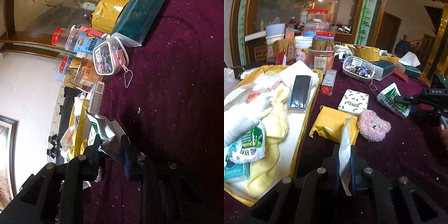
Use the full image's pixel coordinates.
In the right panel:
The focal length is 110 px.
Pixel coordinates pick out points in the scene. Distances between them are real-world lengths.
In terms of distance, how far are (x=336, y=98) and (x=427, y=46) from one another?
11.802ft

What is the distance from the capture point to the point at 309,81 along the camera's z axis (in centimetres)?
21.7

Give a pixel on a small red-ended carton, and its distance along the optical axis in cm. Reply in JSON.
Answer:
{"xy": [329, 82], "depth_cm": 25.9}

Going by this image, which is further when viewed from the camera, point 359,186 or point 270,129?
point 270,129

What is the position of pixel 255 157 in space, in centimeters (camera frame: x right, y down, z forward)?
(-9.3, 5.0, 10.0)

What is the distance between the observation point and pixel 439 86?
0.595ft

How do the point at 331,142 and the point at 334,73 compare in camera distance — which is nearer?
the point at 331,142

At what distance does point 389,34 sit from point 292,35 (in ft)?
14.921

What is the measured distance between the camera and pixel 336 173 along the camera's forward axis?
76 millimetres

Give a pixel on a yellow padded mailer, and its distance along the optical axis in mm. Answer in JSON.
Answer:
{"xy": [332, 124], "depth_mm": 168}

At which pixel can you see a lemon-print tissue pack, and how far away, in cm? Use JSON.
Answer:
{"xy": [354, 102], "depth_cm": 21.9}

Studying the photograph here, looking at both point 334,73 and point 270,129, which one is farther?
point 334,73

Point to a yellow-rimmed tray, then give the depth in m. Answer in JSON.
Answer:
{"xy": [304, 124], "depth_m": 0.151}

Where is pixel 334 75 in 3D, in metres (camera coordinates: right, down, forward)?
(-0.004, -0.096, 0.290)

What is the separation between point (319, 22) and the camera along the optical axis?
342 mm

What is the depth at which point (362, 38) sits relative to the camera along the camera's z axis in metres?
1.147

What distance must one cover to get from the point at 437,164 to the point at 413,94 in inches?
11.15

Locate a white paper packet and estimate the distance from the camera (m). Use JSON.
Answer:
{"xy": [345, 141], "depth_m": 0.117}

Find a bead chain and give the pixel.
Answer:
(373, 89)

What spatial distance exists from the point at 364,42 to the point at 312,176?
147.4 cm

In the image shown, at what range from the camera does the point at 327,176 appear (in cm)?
7.3

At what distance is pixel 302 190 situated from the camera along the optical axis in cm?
5.6

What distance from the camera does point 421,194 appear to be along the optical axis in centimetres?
4.1
